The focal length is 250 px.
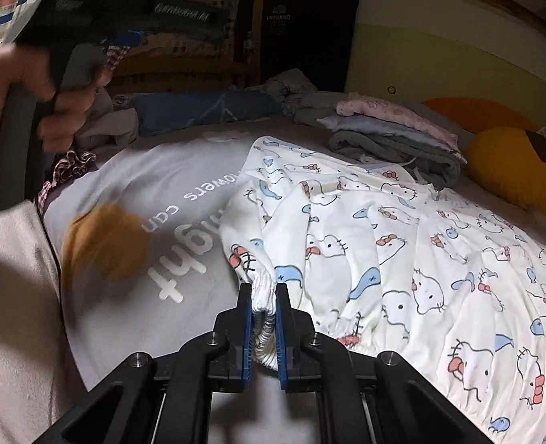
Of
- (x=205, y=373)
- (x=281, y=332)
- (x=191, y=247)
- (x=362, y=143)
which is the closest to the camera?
(x=205, y=373)

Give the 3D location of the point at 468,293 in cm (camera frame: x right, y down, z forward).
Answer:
(15.1, 5.4, 14.0)

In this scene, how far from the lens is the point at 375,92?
99.5cm

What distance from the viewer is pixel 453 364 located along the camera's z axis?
0.10 m

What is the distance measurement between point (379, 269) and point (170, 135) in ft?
1.70

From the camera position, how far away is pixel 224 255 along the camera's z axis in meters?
0.18

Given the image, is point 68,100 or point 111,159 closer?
point 68,100

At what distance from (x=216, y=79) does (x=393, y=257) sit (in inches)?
46.11

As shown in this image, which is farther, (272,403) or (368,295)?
(368,295)

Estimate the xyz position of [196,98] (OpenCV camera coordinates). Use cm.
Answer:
(-22.8, -37.5, 65.5)

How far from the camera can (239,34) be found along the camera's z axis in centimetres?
103.8

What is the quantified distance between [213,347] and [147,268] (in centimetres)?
11.6

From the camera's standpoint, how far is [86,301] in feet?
0.43

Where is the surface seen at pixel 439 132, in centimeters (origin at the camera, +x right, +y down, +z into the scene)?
(34.4, -18.4, 40.0)

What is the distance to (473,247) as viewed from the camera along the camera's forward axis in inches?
8.38

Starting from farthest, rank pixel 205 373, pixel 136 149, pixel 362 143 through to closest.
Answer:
pixel 362 143 > pixel 136 149 > pixel 205 373

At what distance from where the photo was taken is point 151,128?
513 millimetres

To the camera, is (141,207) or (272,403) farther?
(141,207)

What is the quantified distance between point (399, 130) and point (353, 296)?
0.41 m

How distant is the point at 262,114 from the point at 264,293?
0.88 meters

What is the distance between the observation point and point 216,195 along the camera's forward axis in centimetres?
25.2

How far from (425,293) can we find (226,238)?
0.15 m

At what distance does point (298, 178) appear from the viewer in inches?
11.86
